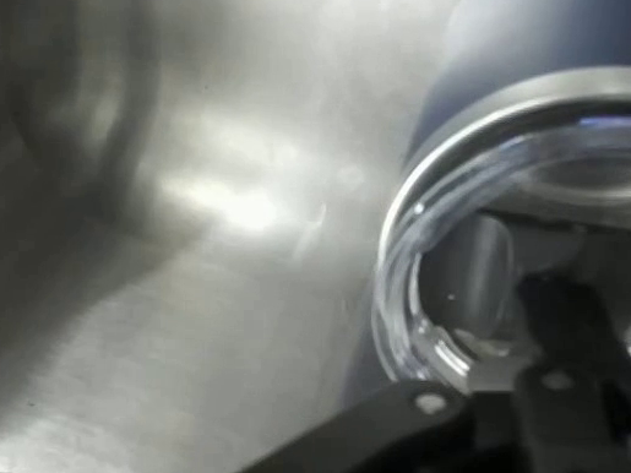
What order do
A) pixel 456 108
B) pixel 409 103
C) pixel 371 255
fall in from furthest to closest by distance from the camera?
pixel 371 255 > pixel 409 103 > pixel 456 108

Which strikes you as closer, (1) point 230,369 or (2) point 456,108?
(2) point 456,108

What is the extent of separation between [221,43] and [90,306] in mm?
85

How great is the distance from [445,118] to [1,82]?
0.139 m

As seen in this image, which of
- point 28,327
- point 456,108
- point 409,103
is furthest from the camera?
point 409,103

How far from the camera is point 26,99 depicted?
0.262 metres

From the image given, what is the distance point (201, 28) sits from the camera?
0.877 feet

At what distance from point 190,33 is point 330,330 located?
0.098 metres

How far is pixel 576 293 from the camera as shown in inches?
6.22

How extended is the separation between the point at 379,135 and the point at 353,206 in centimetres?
2.6

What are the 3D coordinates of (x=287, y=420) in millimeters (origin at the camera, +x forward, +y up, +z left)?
(253, -51, 8)

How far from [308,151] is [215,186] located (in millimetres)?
32

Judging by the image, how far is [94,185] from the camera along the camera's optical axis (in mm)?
275

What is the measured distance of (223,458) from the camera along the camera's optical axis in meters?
0.238

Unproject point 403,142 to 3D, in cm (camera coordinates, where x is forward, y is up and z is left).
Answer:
(27.8, 2.9, -2.8)

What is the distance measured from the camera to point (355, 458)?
0.107 metres

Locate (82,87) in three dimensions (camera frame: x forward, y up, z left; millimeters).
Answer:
(267, 43, 67)

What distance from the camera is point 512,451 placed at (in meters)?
0.119

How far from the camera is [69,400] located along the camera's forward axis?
0.237 meters

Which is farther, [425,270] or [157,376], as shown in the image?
[157,376]

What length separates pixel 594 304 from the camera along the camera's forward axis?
0.504ft

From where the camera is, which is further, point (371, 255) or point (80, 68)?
point (371, 255)

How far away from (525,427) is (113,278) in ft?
0.590
